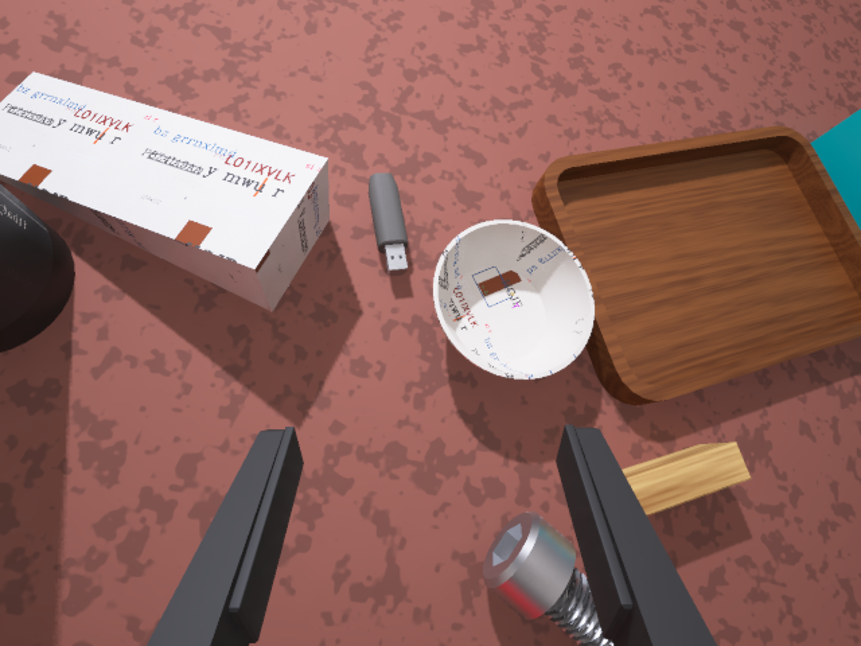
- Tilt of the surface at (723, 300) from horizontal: 0°
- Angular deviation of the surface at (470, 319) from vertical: 90°
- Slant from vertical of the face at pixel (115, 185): 73°
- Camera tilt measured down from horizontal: 69°
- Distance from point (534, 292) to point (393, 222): 2.8 in
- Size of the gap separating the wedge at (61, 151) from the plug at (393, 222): 0.7 in
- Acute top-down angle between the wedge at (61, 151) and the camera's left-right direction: 24°
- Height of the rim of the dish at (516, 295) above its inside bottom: 0.9 in
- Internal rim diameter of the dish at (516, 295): 2.5 in
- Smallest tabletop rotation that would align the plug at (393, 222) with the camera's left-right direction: 79°
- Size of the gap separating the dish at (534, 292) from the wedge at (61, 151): 2.1 in
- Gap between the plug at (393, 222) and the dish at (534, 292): 0.6 in
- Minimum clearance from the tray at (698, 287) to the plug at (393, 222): 2.7 in
